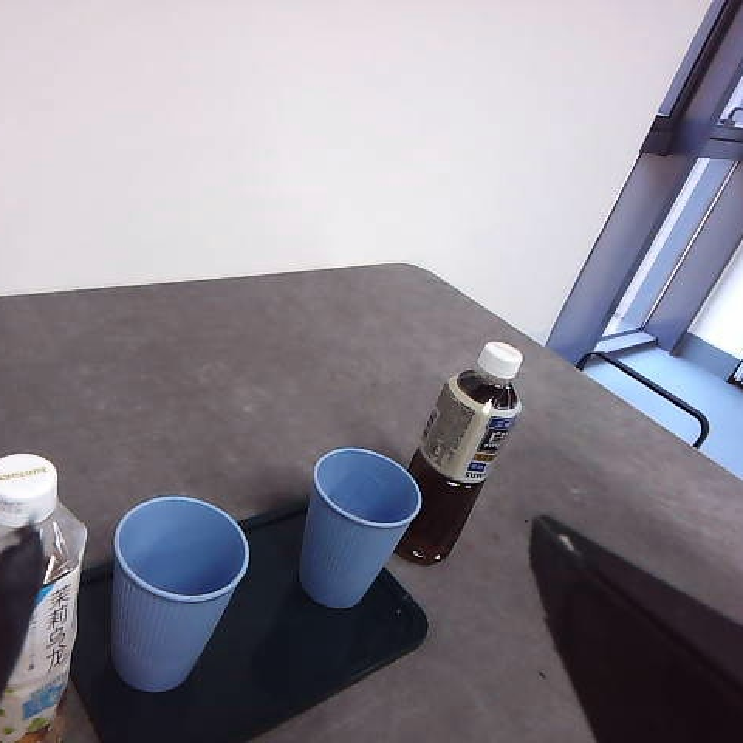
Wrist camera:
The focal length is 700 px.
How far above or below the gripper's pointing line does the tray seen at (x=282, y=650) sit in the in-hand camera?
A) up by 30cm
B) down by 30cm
B)
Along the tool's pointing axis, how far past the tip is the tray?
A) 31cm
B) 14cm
A)
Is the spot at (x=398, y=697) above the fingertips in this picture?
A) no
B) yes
A)
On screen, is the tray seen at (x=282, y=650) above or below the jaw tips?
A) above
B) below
B)
